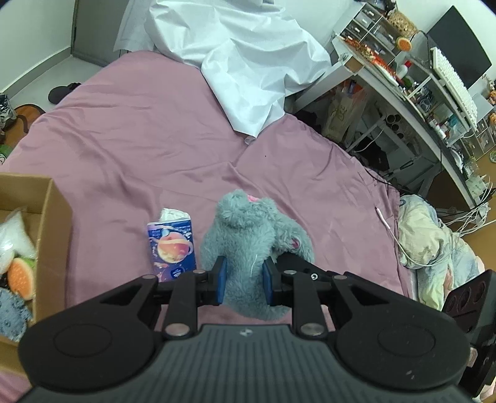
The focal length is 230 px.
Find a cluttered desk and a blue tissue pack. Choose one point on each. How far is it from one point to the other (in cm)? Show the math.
Cluttered desk: pixel (418, 92), depth ≈ 56.0 cm
Blue tissue pack: pixel (172, 244), depth ≈ 23.9 cm
Difference in the image plane ≈ 81.1 cm
Depth difference = 56.0 − 23.9 = 32.1 cm
Total distance = √(difference in the image plane² + depth difference²) = √(81.1² + 32.1²) = 87.2 cm
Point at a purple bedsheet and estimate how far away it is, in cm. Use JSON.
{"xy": [139, 139], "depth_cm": 32.4}
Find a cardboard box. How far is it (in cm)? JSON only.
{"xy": [52, 217], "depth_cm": 16.4}
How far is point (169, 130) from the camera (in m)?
0.36
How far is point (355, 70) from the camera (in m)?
0.41
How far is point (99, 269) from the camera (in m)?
0.22
